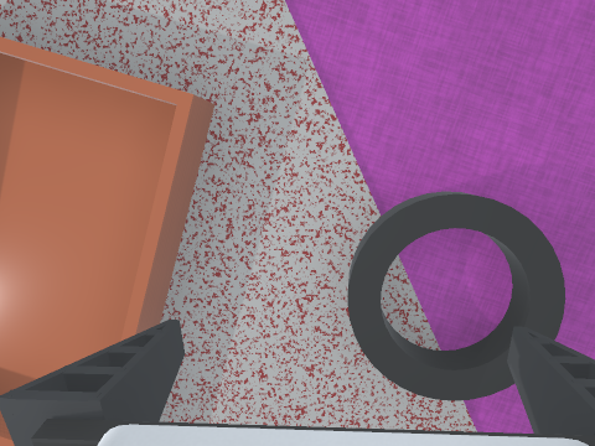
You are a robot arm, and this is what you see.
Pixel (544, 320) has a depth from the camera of 20.5 centimetres.
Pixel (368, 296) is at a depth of 21.6 centimetres.
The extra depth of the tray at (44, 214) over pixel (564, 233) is 3.3 centimetres.
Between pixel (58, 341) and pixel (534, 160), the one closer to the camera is pixel (534, 160).
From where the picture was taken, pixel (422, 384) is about 21.8 centimetres away.
